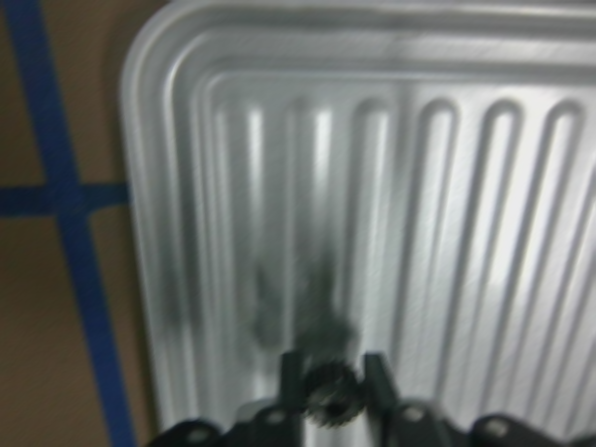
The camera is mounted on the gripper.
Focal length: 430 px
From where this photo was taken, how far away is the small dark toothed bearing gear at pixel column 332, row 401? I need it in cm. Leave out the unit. 14.3
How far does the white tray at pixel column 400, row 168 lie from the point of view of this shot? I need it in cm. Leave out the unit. 13.9
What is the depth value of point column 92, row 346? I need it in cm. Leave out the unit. 15.5
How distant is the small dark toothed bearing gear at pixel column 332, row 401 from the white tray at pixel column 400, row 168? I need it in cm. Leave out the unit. 8.0
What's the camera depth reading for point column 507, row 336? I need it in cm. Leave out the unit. 16.7
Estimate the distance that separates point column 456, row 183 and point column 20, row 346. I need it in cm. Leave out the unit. 16.1
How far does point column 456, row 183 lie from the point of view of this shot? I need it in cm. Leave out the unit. 14.2
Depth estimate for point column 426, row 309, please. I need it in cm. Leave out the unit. 15.9
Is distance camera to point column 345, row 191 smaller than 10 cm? No
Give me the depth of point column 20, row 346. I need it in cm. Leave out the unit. 15.3
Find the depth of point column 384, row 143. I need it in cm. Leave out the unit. 13.6
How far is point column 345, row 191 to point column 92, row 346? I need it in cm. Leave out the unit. 10.6
